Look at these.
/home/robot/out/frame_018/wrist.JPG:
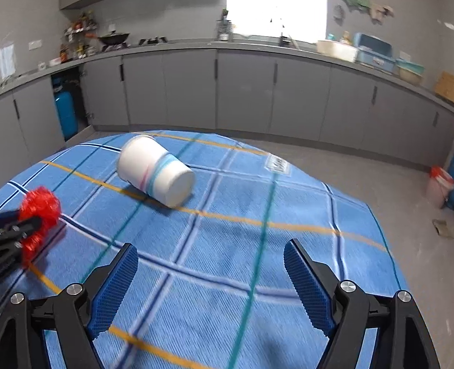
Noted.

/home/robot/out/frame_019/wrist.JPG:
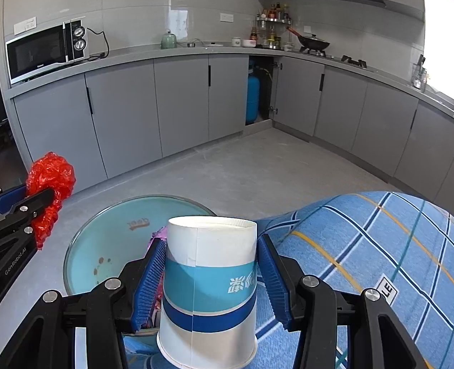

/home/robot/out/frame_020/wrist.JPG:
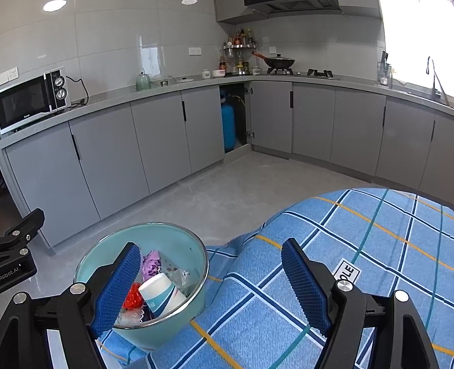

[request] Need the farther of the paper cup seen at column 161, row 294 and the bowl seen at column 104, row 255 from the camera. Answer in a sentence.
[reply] That would be the bowl.
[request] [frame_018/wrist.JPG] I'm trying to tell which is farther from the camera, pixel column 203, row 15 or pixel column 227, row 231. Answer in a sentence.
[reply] That would be pixel column 203, row 15.
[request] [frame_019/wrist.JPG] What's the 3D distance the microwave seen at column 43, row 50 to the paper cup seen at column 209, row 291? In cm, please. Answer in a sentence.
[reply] I get 131 cm.
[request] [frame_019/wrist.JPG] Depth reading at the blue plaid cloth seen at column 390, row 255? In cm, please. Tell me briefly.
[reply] Looks like 23 cm.
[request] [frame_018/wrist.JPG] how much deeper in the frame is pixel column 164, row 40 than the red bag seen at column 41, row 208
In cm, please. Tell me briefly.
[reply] By about 148 cm.
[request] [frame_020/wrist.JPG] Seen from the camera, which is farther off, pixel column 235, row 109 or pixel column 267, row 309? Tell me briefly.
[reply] Looks like pixel column 235, row 109.
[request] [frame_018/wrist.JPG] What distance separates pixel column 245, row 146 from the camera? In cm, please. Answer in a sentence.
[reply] It's 38 cm away.
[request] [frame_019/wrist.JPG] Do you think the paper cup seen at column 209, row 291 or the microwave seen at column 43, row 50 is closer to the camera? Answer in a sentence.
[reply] That's the paper cup.
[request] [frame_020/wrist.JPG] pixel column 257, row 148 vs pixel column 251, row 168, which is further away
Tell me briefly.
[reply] Farther: pixel column 257, row 148
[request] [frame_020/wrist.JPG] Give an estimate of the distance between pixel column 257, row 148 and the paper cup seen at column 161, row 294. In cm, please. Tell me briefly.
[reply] approx 208 cm
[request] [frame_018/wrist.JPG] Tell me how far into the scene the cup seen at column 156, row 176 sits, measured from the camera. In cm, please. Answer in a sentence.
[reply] Its depth is about 24 cm.
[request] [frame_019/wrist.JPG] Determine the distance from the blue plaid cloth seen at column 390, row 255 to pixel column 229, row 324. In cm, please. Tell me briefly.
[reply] Around 27 cm, point to point.
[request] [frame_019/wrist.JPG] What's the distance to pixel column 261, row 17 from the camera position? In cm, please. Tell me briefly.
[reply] Roughly 191 cm.
